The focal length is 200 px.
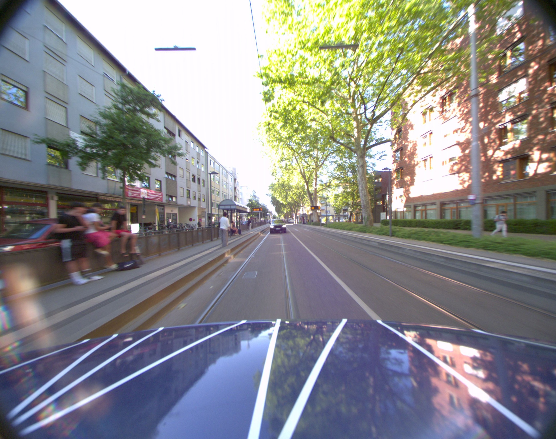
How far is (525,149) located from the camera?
49.2 feet

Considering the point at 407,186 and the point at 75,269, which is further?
the point at 407,186

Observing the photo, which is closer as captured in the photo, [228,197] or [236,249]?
[236,249]

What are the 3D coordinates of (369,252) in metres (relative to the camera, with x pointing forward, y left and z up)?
(9.57, -4.44, -1.51)

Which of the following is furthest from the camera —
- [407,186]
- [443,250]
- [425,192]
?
[407,186]

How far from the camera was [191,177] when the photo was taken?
30549mm

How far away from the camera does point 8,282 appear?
330 centimetres

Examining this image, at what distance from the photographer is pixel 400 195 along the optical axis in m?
30.5

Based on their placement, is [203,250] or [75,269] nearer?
[75,269]

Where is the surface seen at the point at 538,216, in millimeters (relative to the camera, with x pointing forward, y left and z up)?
(14337, -19049, 385)

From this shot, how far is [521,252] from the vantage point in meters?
6.18

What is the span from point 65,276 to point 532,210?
2645 centimetres

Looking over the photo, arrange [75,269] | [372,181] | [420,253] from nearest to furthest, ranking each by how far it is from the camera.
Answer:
[75,269] → [420,253] → [372,181]

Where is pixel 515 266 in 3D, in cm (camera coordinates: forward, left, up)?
(540, -654, -124)

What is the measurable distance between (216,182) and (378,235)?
36210 millimetres

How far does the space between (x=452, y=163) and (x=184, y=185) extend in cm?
3337

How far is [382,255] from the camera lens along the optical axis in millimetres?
8644

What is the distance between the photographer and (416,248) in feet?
28.3

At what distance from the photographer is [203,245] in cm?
1166

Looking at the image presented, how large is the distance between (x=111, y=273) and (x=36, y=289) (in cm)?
140

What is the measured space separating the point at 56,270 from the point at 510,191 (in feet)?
87.8

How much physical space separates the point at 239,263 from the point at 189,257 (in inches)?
75.9

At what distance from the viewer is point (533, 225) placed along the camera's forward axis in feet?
43.3
